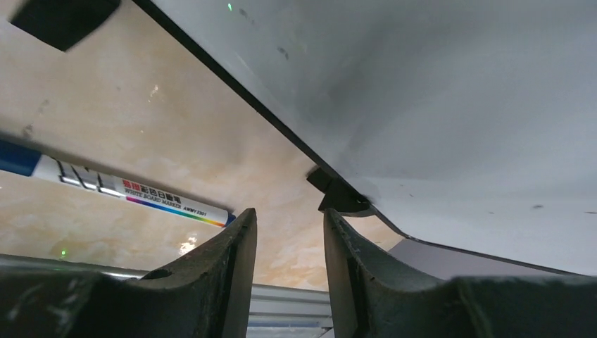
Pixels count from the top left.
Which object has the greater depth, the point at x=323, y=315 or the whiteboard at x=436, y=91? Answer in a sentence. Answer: Between the point at x=323, y=315 and the whiteboard at x=436, y=91, the object deeper in the scene is the point at x=323, y=315.
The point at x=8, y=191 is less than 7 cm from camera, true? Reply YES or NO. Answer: NO
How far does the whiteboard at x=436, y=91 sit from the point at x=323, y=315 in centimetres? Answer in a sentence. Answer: In the real scene, the point at x=323, y=315 and the whiteboard at x=436, y=91 are separated by 34.5 cm, point to point.
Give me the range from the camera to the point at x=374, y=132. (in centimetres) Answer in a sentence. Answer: The distance between the lens and the point at x=374, y=132 is 10.4 cm.
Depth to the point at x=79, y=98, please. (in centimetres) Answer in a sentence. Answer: Relative to the camera, the point at x=79, y=98 sits at a depth of 12.0 cm.
